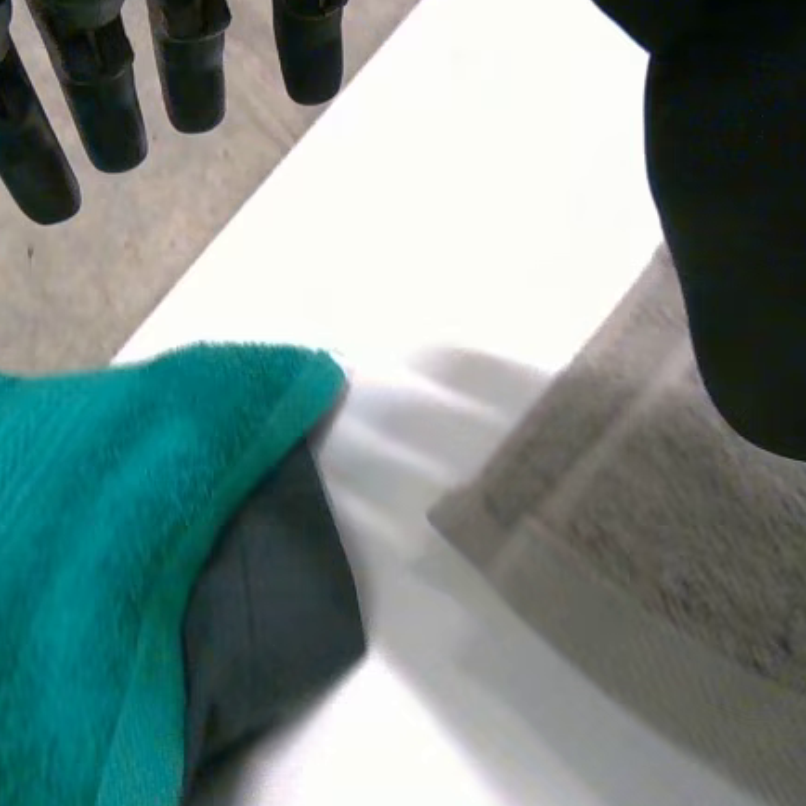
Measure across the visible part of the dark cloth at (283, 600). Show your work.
True size ≈ 4.8 cm
Edges: (190, 603), (359, 599)
Apparent size = √((359 − 190)² + (603 − 599)²) = 169 px
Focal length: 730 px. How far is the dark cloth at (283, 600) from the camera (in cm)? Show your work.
Depth = focal length × true size ÷ apparent size = 730 × 4.8 ÷ 169 = 20.7 cm
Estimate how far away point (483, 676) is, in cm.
17.1
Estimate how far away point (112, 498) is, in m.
0.212
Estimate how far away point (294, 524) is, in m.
0.230
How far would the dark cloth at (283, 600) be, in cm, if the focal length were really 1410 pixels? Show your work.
Depth = focal length × true size ÷ apparent size = 1410 × 4.8 ÷ 169 = 40.0 cm
